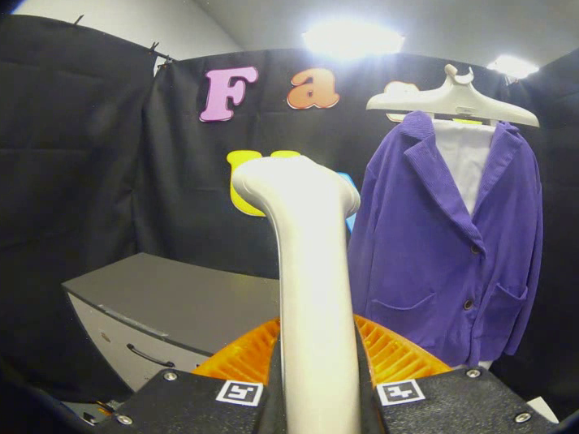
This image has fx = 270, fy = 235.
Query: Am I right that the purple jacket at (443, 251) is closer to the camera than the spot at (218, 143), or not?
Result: Yes.
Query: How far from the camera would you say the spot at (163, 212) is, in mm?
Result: I'd estimate 1125 mm.
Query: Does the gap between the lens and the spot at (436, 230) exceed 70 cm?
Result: No.
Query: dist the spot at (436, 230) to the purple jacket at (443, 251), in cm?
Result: About 4.4 cm apart.
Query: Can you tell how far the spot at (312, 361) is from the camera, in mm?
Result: Close to 91 mm.
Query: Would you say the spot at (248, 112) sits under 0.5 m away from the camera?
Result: No.
